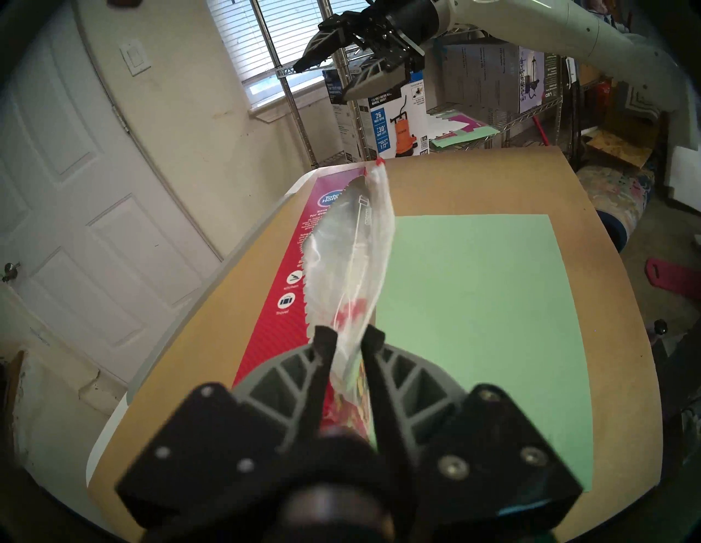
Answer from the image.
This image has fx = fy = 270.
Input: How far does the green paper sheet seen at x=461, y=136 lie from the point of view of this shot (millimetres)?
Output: 857 mm
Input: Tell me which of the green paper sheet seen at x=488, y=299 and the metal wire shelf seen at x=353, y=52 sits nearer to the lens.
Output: the green paper sheet
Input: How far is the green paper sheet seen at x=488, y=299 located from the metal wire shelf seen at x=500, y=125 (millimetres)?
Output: 1231 mm
